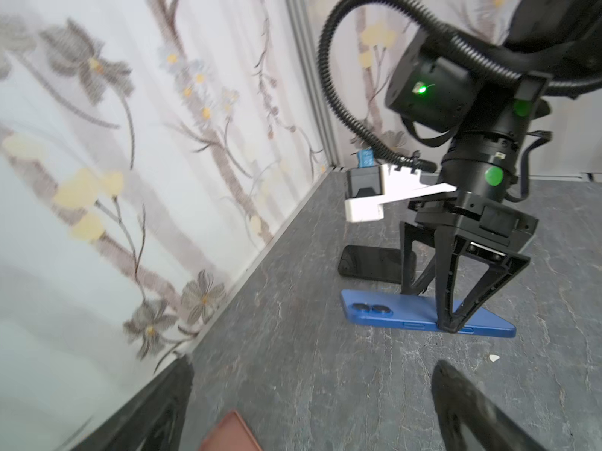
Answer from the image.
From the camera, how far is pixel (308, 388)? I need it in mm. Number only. 390
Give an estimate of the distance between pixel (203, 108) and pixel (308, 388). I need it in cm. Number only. 52.6
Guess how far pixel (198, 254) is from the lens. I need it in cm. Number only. 55.1
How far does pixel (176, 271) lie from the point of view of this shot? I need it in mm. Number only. 518
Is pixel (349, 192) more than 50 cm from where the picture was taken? No
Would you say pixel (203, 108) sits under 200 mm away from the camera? No
